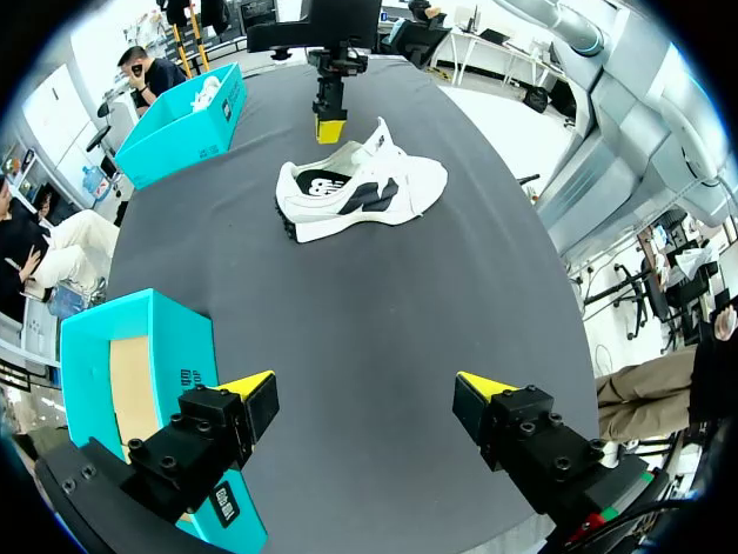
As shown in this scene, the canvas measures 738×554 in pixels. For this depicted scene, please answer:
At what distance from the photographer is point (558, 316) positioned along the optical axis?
35.8 centimetres

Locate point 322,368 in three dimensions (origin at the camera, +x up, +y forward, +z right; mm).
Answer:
(-121, 310, -61)

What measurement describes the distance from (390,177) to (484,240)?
0.658 ft

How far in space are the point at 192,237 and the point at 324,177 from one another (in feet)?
0.900

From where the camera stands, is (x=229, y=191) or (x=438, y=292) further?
(x=229, y=191)

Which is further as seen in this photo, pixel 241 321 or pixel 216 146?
pixel 216 146

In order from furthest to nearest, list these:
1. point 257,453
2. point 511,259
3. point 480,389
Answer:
1. point 511,259
2. point 257,453
3. point 480,389

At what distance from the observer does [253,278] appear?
35.2cm

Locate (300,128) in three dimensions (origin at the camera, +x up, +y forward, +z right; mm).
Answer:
(353, 499, -162)

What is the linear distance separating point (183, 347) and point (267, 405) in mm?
232

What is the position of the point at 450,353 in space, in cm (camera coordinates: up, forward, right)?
(-10.8, 32.8, 11.6)

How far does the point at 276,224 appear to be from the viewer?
39.0 cm

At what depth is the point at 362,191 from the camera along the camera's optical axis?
0.333 m

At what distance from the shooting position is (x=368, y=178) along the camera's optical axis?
326mm

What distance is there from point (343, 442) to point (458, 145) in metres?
0.636

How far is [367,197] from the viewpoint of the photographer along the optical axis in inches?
13.51

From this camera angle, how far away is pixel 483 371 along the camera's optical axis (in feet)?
1.047

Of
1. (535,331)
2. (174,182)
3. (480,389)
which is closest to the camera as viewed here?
(480,389)

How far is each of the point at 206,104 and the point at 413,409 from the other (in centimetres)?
81.3

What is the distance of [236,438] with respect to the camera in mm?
58

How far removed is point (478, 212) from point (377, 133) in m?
0.255

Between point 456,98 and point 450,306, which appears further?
point 456,98

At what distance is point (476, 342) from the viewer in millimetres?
335
